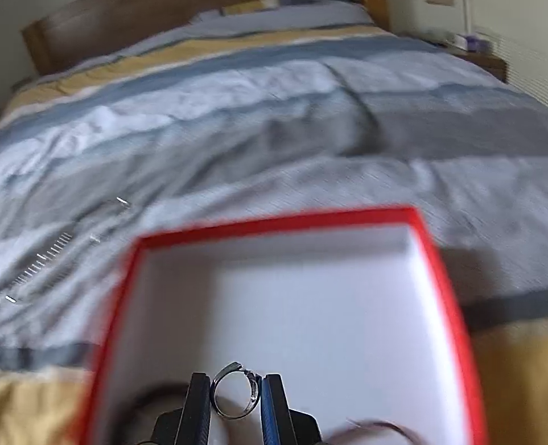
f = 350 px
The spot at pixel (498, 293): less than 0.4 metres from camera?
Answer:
yep
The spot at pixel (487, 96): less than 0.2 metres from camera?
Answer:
nope
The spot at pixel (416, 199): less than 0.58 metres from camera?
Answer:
yep
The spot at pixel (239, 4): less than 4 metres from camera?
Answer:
yep
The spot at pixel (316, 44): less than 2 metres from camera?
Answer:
yep
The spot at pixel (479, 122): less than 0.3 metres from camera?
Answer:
nope
